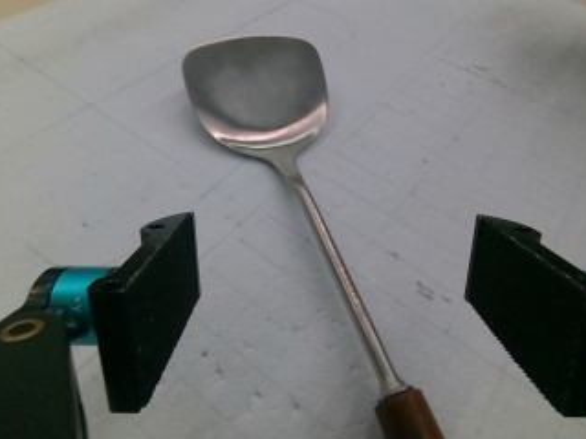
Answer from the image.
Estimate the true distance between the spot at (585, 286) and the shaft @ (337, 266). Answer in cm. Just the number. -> 11.1
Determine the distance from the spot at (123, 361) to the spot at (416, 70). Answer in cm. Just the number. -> 27.5
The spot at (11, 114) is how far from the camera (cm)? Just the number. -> 22.7
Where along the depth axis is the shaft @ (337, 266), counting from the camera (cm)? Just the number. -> 17.4
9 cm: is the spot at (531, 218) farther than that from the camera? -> yes
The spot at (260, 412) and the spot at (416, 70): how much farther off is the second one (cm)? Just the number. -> 14.1
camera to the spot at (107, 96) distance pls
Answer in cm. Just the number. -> 24.2
